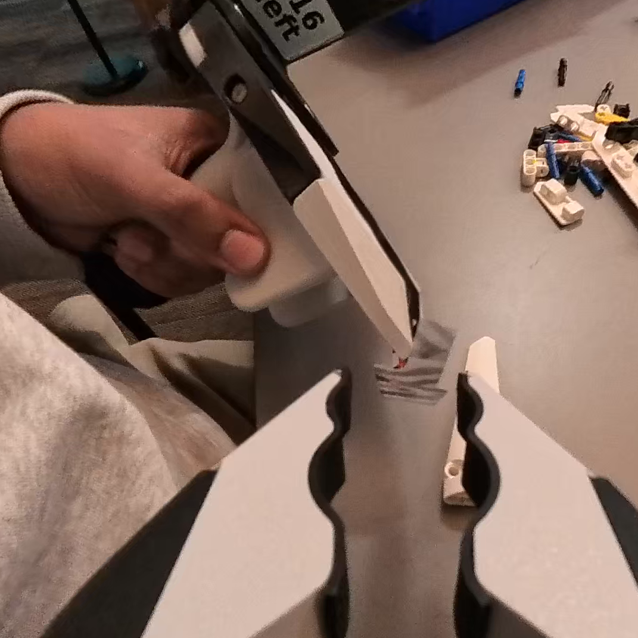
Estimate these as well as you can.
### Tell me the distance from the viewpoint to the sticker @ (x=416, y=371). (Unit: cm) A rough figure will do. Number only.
17

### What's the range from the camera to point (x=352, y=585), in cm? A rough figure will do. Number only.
17

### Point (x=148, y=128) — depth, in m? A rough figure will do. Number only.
0.22

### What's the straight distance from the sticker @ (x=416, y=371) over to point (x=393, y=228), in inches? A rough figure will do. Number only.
6

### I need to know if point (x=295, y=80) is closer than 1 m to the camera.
yes

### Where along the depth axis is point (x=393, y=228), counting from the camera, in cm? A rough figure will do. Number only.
30

